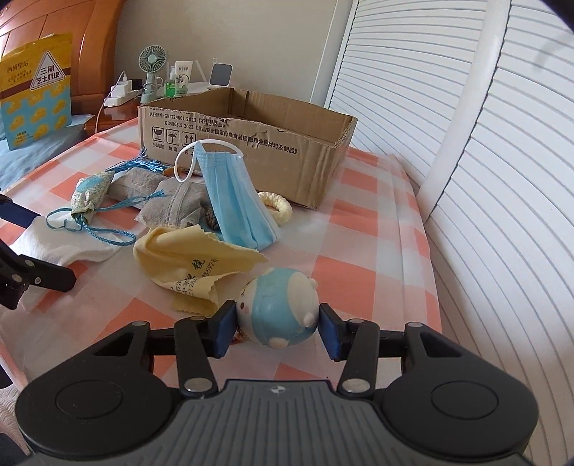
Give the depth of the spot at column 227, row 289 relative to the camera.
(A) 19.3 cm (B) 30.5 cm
A

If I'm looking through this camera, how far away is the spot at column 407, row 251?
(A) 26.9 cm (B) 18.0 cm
A

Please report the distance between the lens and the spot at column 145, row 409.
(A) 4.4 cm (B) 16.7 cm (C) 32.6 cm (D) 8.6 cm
A

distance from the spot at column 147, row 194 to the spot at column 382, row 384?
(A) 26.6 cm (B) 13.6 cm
A

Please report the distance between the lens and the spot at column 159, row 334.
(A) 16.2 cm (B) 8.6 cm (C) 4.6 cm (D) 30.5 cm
B

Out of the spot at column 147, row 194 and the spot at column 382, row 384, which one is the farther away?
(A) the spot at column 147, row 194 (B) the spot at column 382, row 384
A

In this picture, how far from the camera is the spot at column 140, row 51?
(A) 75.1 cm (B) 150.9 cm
A

